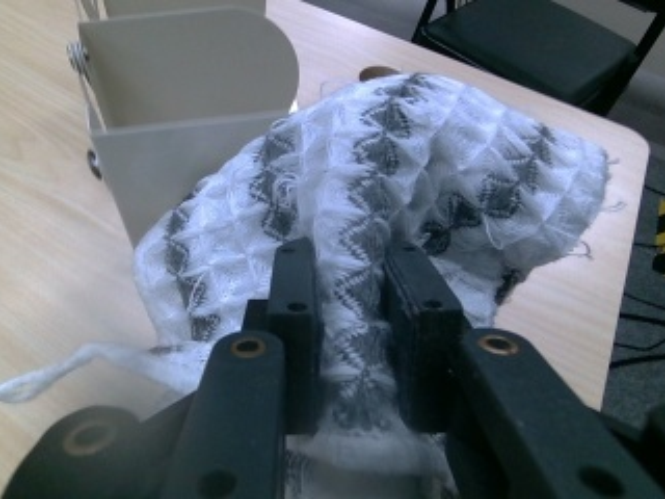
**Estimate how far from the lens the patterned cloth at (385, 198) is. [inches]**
It's about 3.8in away.

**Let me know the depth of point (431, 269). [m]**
0.088m, roughly.

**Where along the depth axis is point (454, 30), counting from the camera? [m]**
About 1.001m.

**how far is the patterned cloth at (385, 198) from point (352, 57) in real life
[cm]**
I'd say 41.9cm.

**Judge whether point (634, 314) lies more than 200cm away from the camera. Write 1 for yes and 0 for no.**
0

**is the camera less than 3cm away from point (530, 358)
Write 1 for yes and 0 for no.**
0

